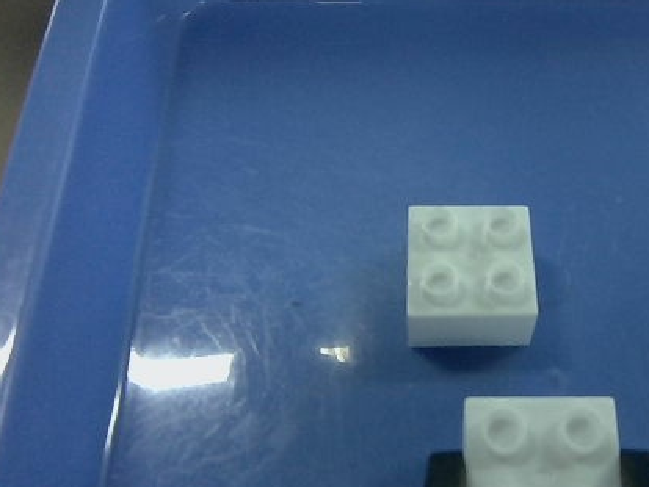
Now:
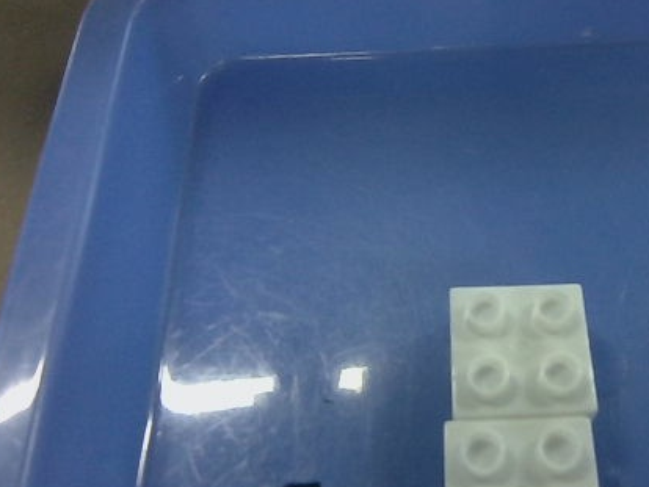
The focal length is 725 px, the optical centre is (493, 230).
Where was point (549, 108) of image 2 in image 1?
[510, 56]
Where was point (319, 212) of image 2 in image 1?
[291, 142]
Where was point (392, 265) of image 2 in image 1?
[359, 191]
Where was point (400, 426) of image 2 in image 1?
[361, 331]
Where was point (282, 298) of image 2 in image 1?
[256, 217]
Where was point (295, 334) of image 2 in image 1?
[267, 249]
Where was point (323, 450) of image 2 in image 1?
[290, 349]
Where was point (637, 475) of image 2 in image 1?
[573, 377]
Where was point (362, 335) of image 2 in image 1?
[329, 252]
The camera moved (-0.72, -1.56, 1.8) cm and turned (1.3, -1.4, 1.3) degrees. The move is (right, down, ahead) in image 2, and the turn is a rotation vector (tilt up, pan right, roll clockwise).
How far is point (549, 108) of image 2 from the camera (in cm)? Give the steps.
Same point in image 1: (510, 56)
Lens distortion: small
With the camera's turn undone = (510, 56) rotated by (-1.3, 1.4, -1.3) degrees = (524, 73)
Disparity in y = 73 - 108 = -35 px
Pixels from centre = 73 - 230 = -157 px
Depth = (focal length * move down - pixels from centre * move ahead) / disparity = (725 * (-1.56) - (-157) * 1.8) / (-35) = (-1131 - (-282.6)) / (-35) = -848.4 / (-35) = 24.2 cm
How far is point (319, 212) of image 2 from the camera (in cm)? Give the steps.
Same point in image 1: (291, 142)
Lens distortion: small
With the camera's turn undone = (291, 142) rotated by (-1.3, 1.4, -1.3) degrees = (309, 164)
Disparity in y = 164 - 212 = -48 px
Pixels from centre = 164 - 230 = -66 px
Depth = (focal length * move down - pixels from centre * move ahead) / disparity = (725 * (-1.56) - (-66) * 1.8) / (-48) = (-1131 - (-118.8)) / (-48) = -1012.2 / (-48) = 21.1 cm
